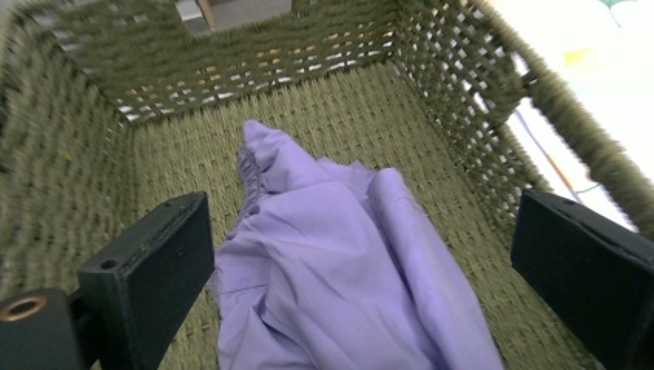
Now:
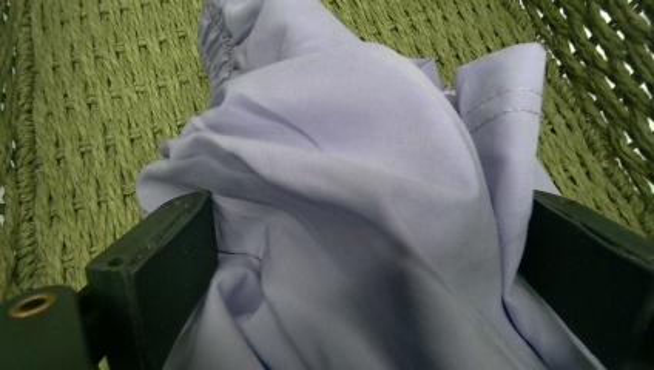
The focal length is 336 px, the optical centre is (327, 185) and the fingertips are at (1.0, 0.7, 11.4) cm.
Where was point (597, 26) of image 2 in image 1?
[473, 146]
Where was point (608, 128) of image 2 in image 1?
[490, 205]
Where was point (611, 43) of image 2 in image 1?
[481, 156]
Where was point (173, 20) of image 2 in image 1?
[219, 147]
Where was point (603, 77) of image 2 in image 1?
[482, 175]
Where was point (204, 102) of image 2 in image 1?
[240, 199]
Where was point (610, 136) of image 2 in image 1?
[492, 210]
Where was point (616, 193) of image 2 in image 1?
[500, 246]
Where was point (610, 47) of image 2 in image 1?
[482, 158]
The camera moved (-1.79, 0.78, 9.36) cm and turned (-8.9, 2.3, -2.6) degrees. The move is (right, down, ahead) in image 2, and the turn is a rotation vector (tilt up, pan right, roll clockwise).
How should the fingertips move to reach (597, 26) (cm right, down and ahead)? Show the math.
Match in image 1: (473, 146)
Lens distortion: small
Without the rotation = (473, 146) rotated by (8.9, -2.3, 2.6) degrees = (464, 99)
Shift in x = 464 - 597 = -133 px
Pixels from centre = 464 - 327 = 137 px
Depth = (focal length * move right - pixels from centre * move ahead) / shift = (336 * (-1.79) - 137 * 9.36) / (-133) = (-601.44 - 1282.32) / (-133) = -1883.76 / (-133) = 14.2 cm
Right of the camera ≈ 11.6 cm
Down from the camera ≈ -6.7 cm
Offset = (right, down, depth) - fingertips = (11.6, -6.7, 14.2) - (1.0, 0.7, 11.4) = (10.6, -7.4, 2.8) cm
Would the fingertips close on that exact spot? no
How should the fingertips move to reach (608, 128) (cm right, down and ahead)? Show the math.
Match in image 1: (490, 205)
Lens distortion: small
Without the rotation = (490, 205) rotated by (8.9, -2.3, 2.6) degrees = (474, 160)
Shift in x = 474 - 608 = -134 px
Pixels from centre = 474 - 327 = 147 px
Depth = (focal length * move right - pixels from centre * move ahead) / shift = (336 * (-1.79) - 147 * 9.36) / (-134) = (-601.44 - 1375.92) / (-134) = -1977.36 / (-134) = 14.8 cm
Right of the camera = (x - centre x) * depth / focal length = (608 - 327) * 14.8 / 336 = 12.4 cm
Down from the camera = (y - centre y) * depth / focal length = (128 - 185) * 14.8 / 336 = -2.5 cm
Offset = (right, down, depth) - fingertips = (12.4, -2.5, 14.8) - (1.0, 0.7, 11.4) = (11.4, -3.2, 3.4) cm
Would the fingertips close on that exact spot? no
